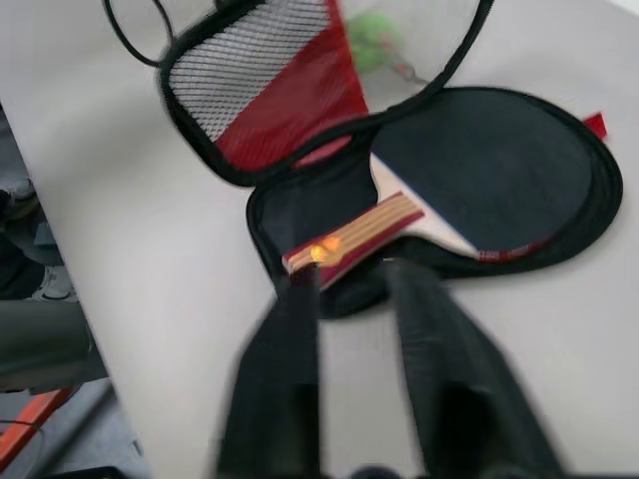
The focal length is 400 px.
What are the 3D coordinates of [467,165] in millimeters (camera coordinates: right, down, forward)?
(118, -57, 304)

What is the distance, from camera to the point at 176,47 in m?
0.221

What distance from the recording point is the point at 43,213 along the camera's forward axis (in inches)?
11.74

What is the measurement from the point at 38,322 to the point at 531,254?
1.501 ft

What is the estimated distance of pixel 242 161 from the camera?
283 millimetres

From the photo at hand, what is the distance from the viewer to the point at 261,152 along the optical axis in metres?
0.288

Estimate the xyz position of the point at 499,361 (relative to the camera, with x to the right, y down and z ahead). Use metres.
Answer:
(0.033, 0.022, 0.069)

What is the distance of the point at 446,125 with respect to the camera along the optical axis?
1.059ft

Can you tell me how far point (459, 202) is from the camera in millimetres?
286

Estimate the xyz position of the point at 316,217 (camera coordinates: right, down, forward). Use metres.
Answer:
(0.001, -0.015, 0.281)

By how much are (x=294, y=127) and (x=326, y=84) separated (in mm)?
41

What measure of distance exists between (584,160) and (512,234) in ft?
0.321

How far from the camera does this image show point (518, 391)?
2.60 inches

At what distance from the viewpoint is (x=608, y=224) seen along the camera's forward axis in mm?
276

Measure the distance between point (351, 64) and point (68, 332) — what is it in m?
0.390

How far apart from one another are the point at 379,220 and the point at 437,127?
4.38 inches

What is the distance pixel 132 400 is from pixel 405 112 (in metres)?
0.287

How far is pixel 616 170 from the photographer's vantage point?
0.975 feet
